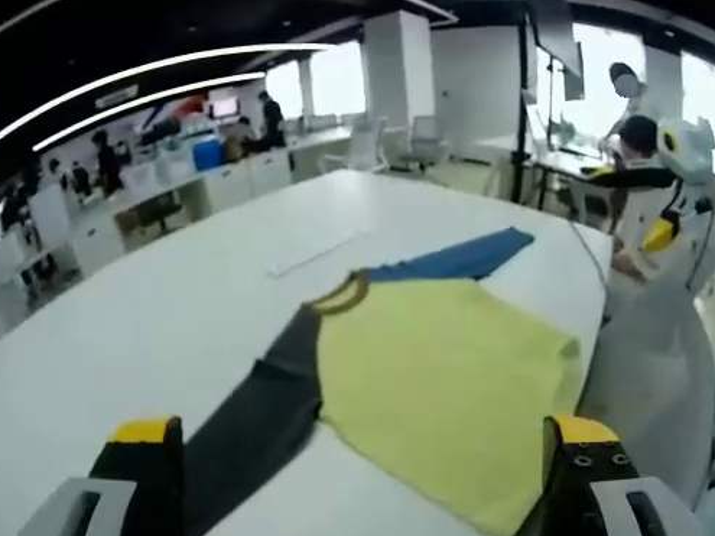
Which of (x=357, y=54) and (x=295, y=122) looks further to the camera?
(x=357, y=54)

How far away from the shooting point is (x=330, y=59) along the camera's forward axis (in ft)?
17.182

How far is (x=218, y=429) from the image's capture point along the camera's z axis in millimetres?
307

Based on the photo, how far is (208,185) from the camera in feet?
7.034

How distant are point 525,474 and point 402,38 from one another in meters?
4.827

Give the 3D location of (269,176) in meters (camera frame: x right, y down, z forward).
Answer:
(-0.755, -0.791, 2.493)

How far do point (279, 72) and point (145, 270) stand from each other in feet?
22.726

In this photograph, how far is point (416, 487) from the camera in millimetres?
238

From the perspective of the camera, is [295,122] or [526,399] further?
[295,122]

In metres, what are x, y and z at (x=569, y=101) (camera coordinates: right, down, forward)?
(1.338, -1.095, 1.393)

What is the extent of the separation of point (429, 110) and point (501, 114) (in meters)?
1.181

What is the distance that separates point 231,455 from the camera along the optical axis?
0.277 metres

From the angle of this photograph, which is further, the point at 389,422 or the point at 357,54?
the point at 357,54

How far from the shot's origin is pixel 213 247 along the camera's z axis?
785 mm

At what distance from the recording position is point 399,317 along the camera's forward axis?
18.49 inches

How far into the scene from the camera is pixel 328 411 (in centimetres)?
32.7

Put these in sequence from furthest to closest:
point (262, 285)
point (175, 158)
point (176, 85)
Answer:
point (176, 85) → point (175, 158) → point (262, 285)

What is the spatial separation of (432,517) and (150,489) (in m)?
0.265

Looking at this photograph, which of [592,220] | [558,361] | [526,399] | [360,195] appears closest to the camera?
[526,399]

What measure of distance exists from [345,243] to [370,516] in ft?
1.909

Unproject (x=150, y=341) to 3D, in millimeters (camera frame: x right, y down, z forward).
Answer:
(-382, 128, 460)

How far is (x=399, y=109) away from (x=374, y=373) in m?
4.550

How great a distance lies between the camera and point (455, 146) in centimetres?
497.1
